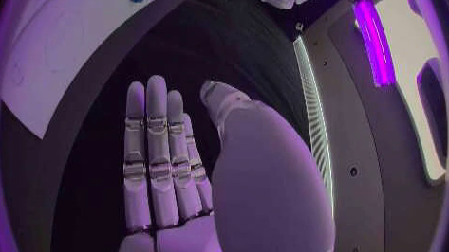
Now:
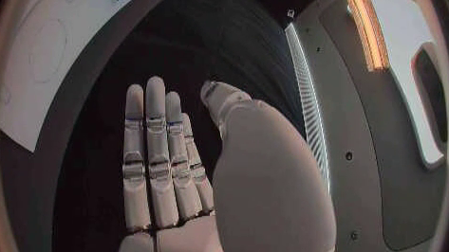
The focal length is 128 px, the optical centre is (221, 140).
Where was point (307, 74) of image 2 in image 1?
[313, 88]
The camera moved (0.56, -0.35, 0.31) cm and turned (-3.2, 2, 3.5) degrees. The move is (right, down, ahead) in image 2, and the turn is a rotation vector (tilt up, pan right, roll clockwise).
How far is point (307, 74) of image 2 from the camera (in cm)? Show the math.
Same point in image 1: (313, 88)
Lens distortion: too large to triangulate
Depth by eye ≈ 138.6 cm
